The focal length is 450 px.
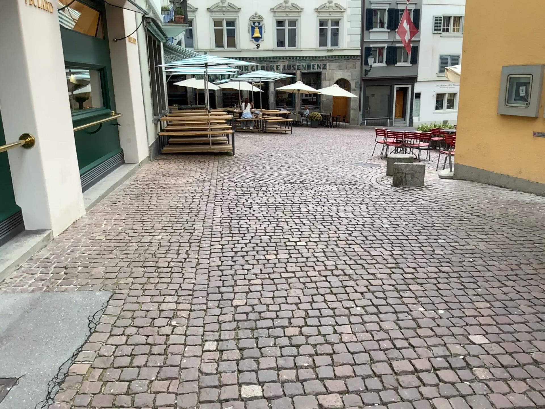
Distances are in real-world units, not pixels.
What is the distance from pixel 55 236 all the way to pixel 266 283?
7.76ft

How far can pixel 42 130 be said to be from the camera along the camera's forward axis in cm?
441

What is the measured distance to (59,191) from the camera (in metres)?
4.63

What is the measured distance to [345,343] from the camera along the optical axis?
268 centimetres

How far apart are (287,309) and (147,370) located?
3.47 feet

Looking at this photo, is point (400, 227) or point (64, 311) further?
point (400, 227)

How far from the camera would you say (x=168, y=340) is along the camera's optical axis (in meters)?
2.72

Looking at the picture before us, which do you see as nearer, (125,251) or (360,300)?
(360,300)

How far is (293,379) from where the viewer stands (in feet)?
7.74

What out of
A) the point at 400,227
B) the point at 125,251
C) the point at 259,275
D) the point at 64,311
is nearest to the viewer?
the point at 64,311

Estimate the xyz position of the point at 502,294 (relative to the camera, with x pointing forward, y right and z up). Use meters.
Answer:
(3.30, 1.71, -0.65)

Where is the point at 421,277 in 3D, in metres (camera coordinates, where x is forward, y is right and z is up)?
(3.61, 1.22, -0.58)

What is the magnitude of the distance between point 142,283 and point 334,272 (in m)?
1.53

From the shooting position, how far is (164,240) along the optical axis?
4473mm

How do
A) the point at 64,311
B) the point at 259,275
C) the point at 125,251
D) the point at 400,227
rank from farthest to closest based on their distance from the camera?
the point at 400,227 → the point at 125,251 → the point at 259,275 → the point at 64,311

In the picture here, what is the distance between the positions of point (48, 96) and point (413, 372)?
4169mm

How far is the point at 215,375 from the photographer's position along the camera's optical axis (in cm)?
240

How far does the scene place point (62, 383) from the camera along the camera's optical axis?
230cm

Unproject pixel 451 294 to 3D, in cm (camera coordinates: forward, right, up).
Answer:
(330, 134, -65)

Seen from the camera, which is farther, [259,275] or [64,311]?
[259,275]

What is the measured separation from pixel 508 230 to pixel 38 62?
5.11m

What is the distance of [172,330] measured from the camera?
2840 millimetres

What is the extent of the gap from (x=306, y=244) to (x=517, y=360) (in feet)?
7.21
